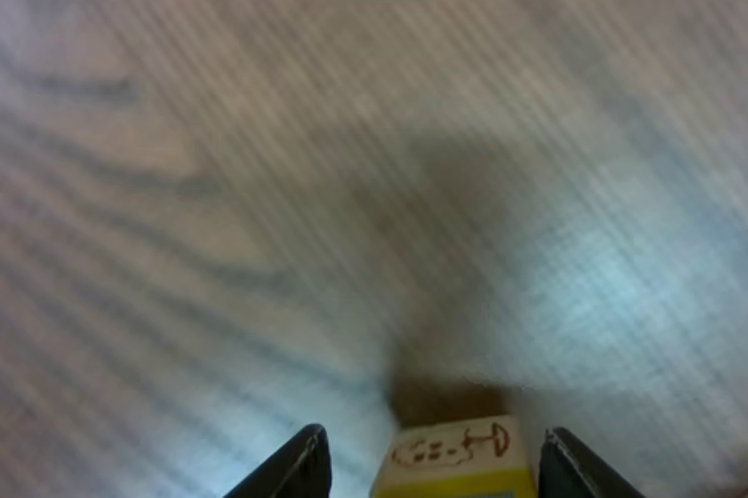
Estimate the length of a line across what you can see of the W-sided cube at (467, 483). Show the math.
Real span ~ 2.8 cm
Edges: (375, 483), (534, 483)
Apparent span = 534 - 375 = 159 px
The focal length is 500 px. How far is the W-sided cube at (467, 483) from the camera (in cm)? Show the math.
Distance from the camera = focal length * real span / apparent span = 500 * 2.8 / 159 = 8.8 cm
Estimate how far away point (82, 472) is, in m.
0.126
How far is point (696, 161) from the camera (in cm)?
11.4
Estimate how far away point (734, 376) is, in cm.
11.4
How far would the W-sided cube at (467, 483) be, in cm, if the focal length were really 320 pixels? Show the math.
Distance from the camera = focal length * real span / apparent span = 320 * 2.8 / 159 = 5.6 cm
